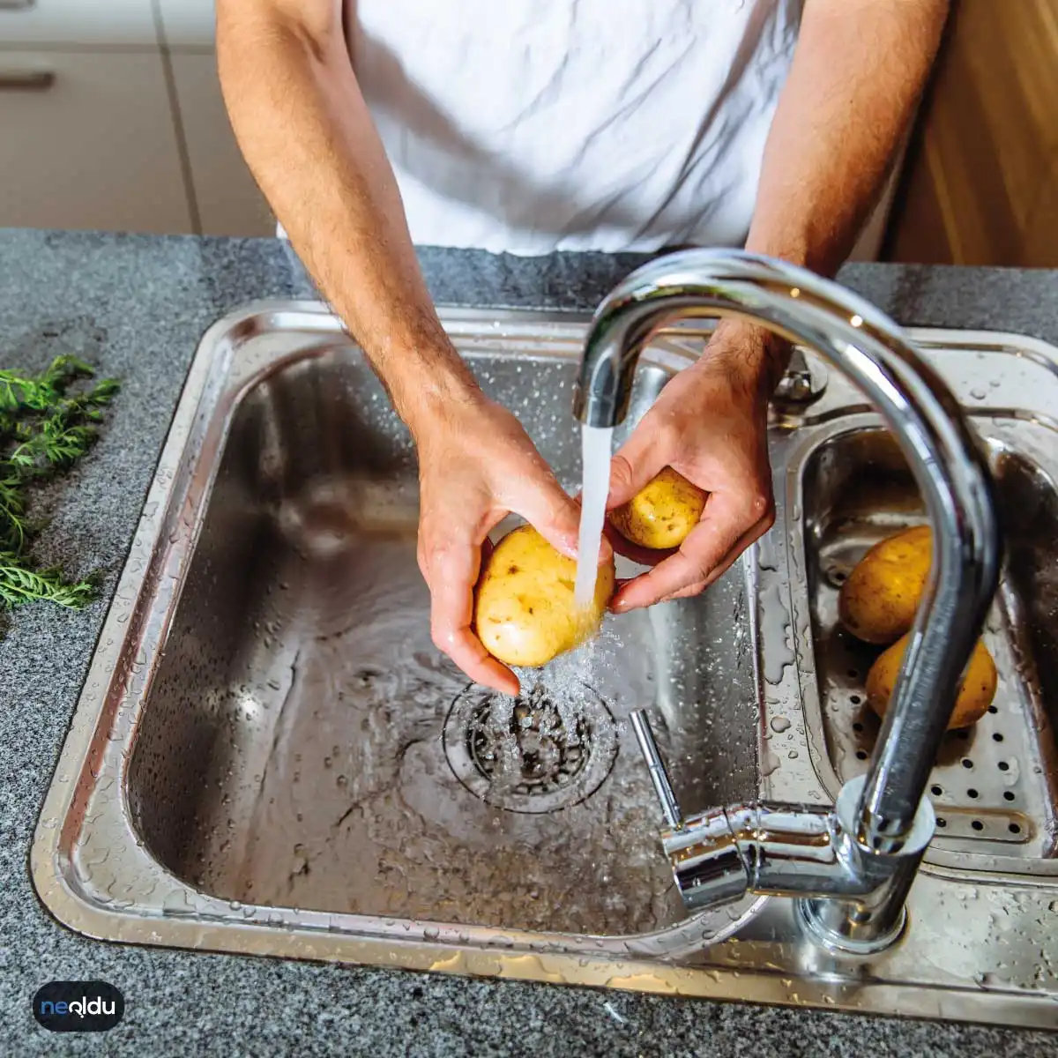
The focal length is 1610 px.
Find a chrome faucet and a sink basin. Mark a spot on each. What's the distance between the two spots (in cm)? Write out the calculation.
Chrome faucet: pixel (943, 636), depth ≈ 64.4 cm
Sink basin: pixel (386, 718), depth ≈ 105.7 cm
Gap in the image plane ≈ 27.2 cm
Depth gap = 105.7 - 64.4 = 41.3 cm
Straight-line distance = √(gap in the image plane² + depth gap²) = √(27.2² + 41.3²) = 49.5 cm
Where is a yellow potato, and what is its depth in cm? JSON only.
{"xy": [534, 601], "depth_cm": 87.6}
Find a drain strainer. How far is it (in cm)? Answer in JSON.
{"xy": [530, 748], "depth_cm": 104.3}
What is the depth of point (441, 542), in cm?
86.9
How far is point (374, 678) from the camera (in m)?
1.081
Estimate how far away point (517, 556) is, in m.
0.889
